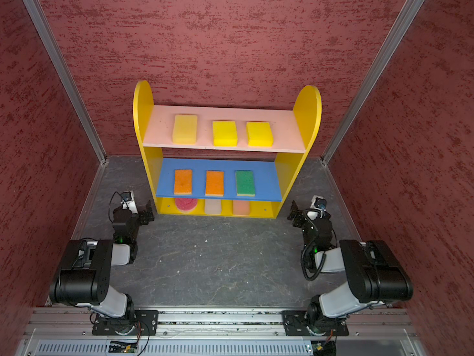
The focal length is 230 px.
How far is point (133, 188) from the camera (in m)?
1.11
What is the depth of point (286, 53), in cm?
86.4
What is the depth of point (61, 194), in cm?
91.5
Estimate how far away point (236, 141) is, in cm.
68.6
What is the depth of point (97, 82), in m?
0.96
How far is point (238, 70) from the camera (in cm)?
90.6
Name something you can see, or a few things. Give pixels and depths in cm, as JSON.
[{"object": "orange sponge", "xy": [183, 178], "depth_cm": 94.2}, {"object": "orange sponge", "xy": [214, 186], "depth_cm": 91.4}, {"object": "round pink smiley sponge", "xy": [184, 204], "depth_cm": 99.7}, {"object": "peach orange sponge", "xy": [240, 208], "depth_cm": 100.0}, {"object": "green yellow scouring sponge", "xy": [245, 180], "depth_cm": 93.8}, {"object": "white sponge", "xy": [213, 207], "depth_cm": 100.1}]
